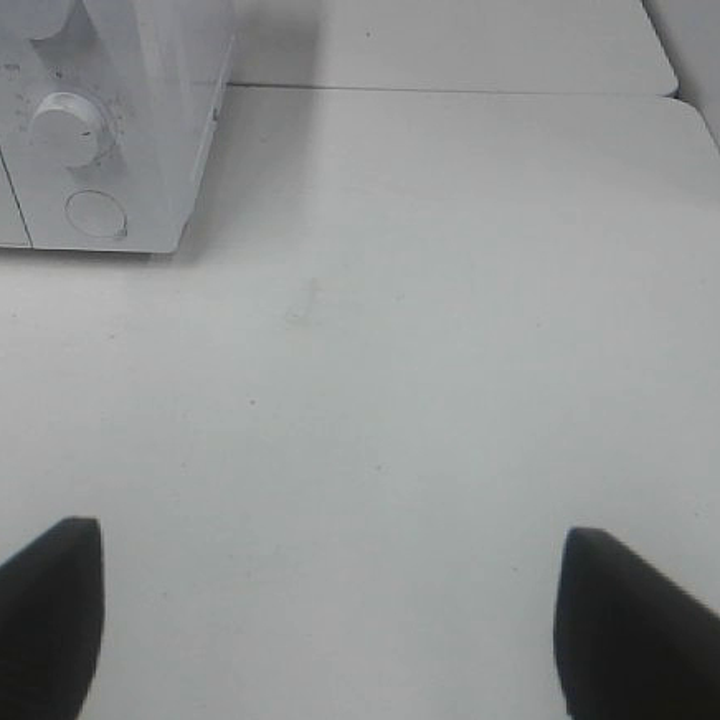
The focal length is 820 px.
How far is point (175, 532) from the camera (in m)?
0.410
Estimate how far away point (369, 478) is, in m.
0.431
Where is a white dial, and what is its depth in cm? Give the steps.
Pixel: (71, 136)
Opposite edges: (30, 130), (109, 130)
Apparent size = 109 - 30 = 79 px
Physical size ≈ 4.1 cm
Depth = focal length × physical size / apparent size = 820 × 4.1 / 79 = 42.6 cm
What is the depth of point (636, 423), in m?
0.457
